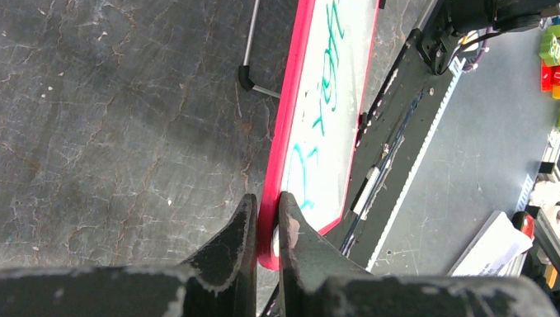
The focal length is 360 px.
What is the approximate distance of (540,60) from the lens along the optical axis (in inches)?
30.34

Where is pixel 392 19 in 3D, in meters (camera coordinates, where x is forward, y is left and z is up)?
(0.487, -0.154, 0.190)

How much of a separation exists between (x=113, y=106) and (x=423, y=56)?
433 millimetres

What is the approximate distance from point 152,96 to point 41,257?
0.155m

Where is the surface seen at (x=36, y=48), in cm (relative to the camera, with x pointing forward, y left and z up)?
(25.8, 18.1, 8.2)

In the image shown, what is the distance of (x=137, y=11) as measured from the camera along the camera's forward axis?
297mm

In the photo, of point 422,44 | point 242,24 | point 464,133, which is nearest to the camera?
point 242,24

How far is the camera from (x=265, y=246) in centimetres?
10.0

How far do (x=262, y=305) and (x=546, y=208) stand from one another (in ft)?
2.969

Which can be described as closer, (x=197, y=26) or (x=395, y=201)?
(x=197, y=26)

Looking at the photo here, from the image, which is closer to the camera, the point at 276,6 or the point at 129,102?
the point at 129,102

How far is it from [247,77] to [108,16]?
13.6cm

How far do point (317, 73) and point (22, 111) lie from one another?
226 millimetres

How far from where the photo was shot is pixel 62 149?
0.273m

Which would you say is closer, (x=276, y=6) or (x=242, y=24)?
(x=242, y=24)

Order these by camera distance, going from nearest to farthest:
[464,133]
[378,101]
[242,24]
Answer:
[242,24]
[378,101]
[464,133]

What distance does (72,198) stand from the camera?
27.9 cm

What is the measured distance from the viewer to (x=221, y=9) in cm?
34.1

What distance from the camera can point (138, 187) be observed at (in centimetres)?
30.8

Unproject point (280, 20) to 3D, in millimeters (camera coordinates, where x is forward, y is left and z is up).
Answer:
(382, -1, 149)

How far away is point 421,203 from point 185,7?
43.1 centimetres

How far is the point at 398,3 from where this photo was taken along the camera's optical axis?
0.493 metres

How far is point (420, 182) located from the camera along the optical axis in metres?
0.543
